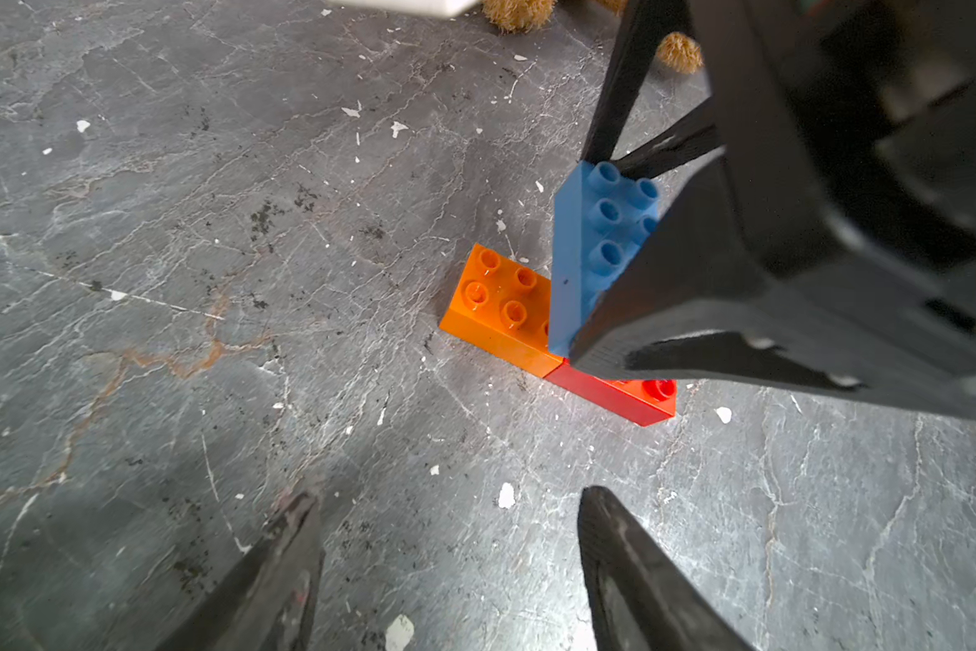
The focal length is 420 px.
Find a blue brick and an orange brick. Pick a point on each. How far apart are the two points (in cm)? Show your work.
Blue brick: at (602, 203), depth ≈ 14.0 cm
Orange brick: at (499, 313), depth ≈ 16.3 cm
Gap across the image ≈ 4.8 cm
Depth gap = 16.3 - 14.0 = 2.3 cm
Straight-line distance = sqrt(gap across the image^2 + depth gap^2) = sqrt(4.8^2 + 2.3^2) = 5.3 cm
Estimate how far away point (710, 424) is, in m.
0.188
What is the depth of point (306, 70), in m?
0.226
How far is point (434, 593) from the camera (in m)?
0.133
